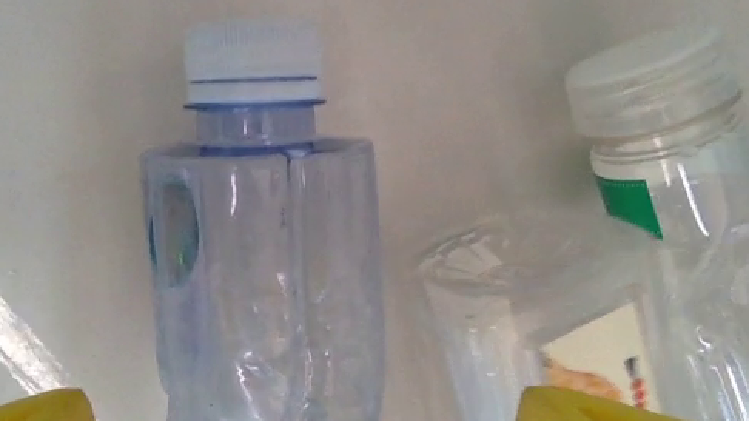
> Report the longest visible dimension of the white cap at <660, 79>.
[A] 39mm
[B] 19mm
A
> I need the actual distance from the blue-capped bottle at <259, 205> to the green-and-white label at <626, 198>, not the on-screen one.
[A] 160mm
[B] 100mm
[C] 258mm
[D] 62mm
B
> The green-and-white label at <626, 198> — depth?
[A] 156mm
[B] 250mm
A
